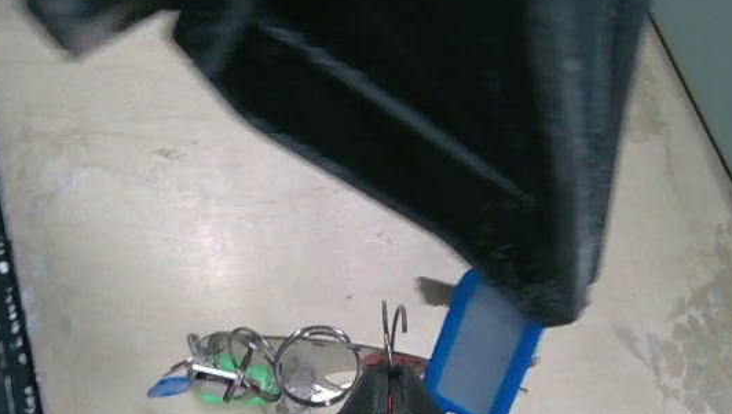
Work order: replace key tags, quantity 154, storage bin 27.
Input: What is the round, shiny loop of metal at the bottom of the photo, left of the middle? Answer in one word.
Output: Ring
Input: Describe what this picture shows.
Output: A blurry dark object hangs over a worn, pale surface, with metal rings, a bent wire hook, and a blue-edged tag with a pale middle near the bottom.
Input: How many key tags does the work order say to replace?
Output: The work order says to replace 154 key tags.
Input: How far into the scene is the point at (716, 28), counting from the camera? Round it. Use a full sentence.
Output: The range from the camera to the point at (716, 28) is 46 cm.
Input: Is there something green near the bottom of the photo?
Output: Yes, there is something green among the metal rings at the bottom left.
